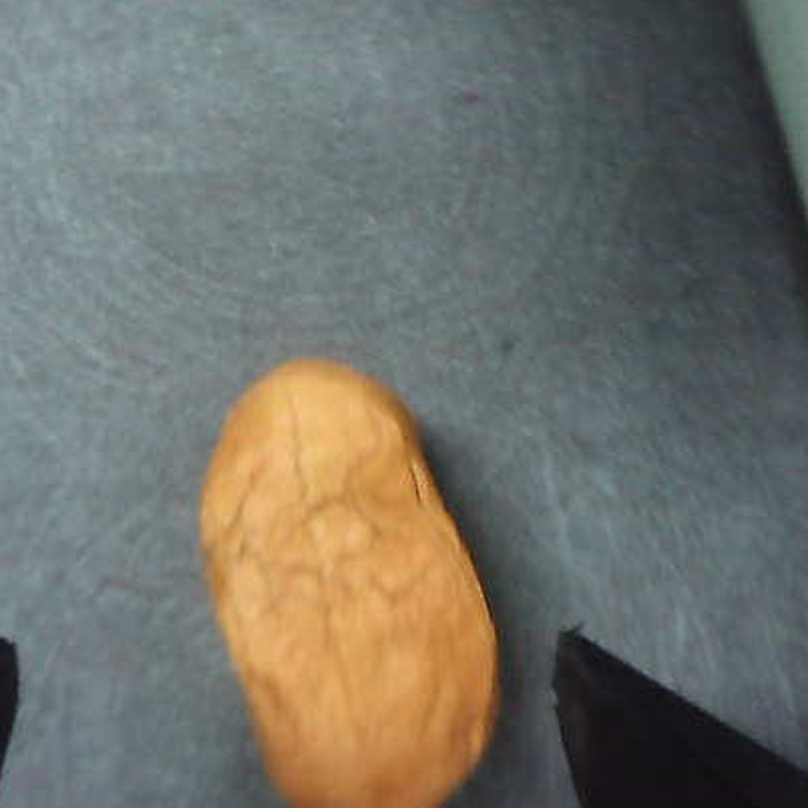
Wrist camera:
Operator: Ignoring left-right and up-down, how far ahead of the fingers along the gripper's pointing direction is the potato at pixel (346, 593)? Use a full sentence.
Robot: The forward distance from the fingertips along the gripper's axis to the potato at pixel (346, 593) is 3.2 cm.
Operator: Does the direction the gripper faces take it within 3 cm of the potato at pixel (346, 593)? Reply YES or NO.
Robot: YES
